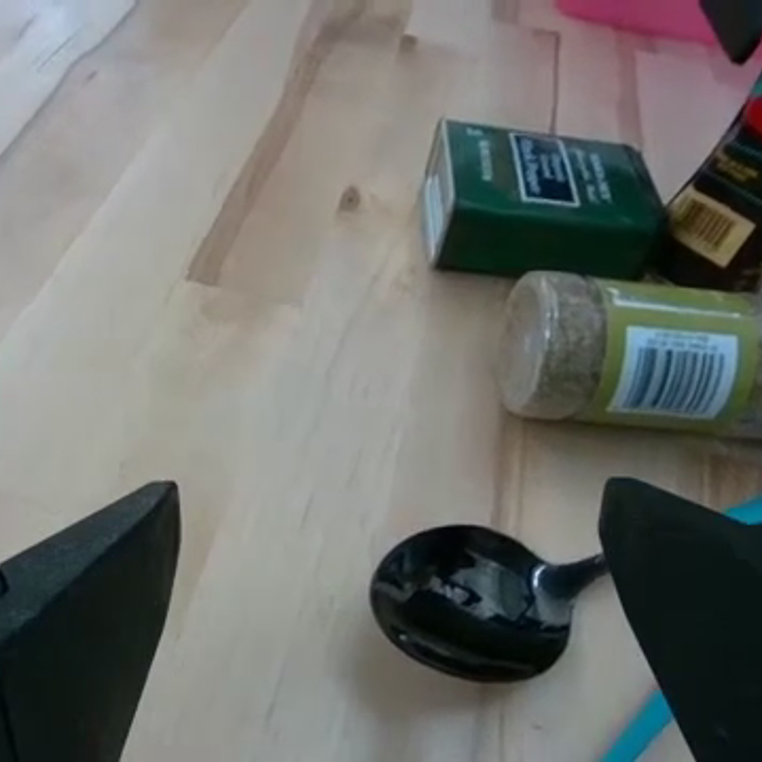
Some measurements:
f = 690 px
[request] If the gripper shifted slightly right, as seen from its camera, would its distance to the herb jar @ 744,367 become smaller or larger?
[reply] Smaller.
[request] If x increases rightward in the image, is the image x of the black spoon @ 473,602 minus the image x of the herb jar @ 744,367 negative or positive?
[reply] Negative.
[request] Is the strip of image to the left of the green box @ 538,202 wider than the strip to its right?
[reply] Yes.
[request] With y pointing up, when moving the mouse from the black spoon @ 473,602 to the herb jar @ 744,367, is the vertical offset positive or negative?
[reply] Positive.
